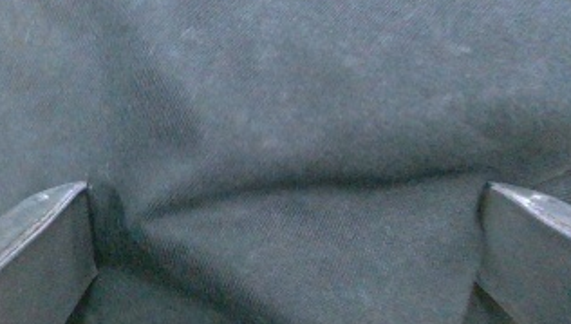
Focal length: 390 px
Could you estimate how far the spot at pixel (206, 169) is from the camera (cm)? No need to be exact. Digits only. 9
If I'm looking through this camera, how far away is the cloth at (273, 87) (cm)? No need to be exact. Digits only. 9
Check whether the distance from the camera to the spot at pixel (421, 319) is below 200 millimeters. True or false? true
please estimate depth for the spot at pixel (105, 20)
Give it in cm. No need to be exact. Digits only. 10
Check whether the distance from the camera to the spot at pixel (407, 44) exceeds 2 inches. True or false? true
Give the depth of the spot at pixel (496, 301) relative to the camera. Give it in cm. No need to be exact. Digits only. 9
